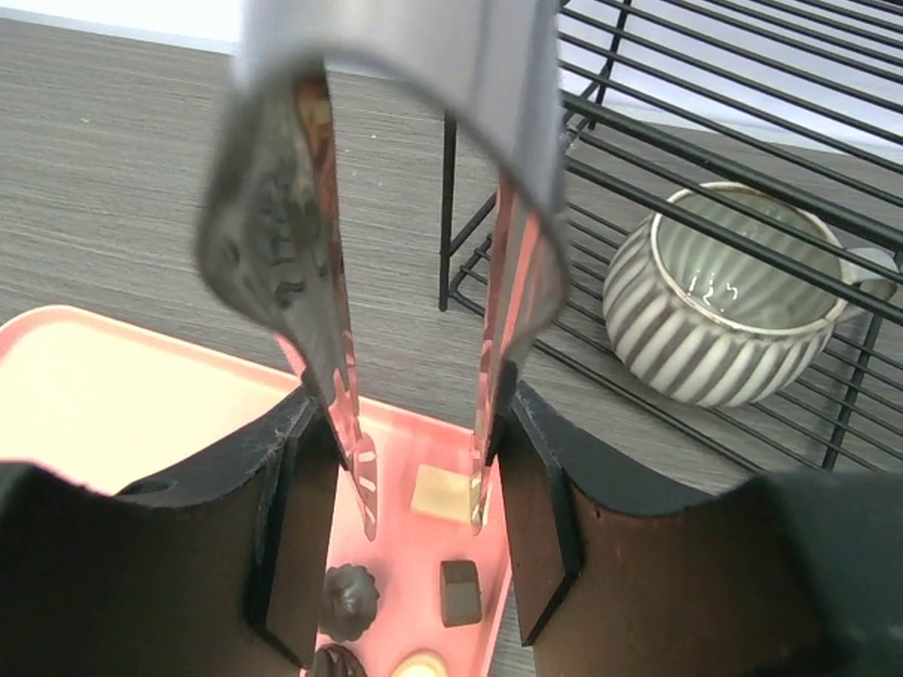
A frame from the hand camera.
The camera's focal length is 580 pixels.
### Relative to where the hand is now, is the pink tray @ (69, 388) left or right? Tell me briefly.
My answer: left.

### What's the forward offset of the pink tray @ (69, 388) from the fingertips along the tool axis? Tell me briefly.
3.6 in along the approach axis.

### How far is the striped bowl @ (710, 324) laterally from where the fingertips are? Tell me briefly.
Looks like 4.6 in to the right.

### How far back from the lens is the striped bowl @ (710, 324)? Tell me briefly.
Depth: 9.3 in.

